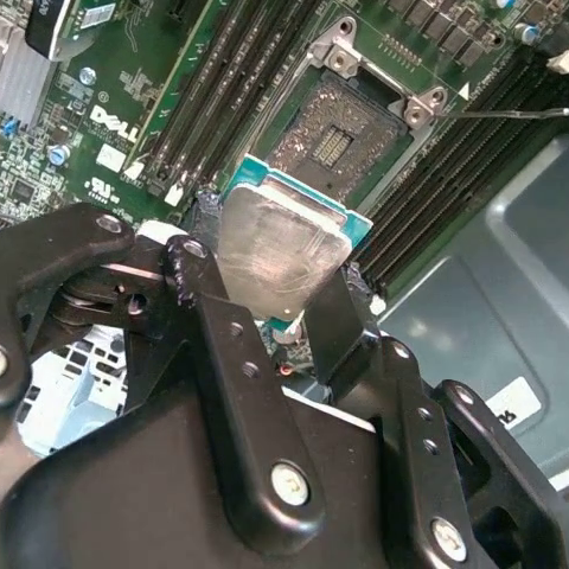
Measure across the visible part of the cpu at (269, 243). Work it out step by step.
True size ≈ 3.9 cm
Opposite edges: (221, 216), (327, 276)
Size in the image = √((327 - 221)² + (276 - 216)²) = 122 px
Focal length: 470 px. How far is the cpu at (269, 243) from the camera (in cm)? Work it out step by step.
Distance from the camera = focal length × true size / size in the image = 470 × 3.9 / 122 = 15.0 cm
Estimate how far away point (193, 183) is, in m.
0.25
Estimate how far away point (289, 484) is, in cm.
6.1
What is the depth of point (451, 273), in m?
0.26
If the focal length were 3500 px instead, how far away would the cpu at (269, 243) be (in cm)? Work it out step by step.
Distance from the camera = focal length × true size / size in the image = 3500 × 3.9 / 122 = 111.9 cm
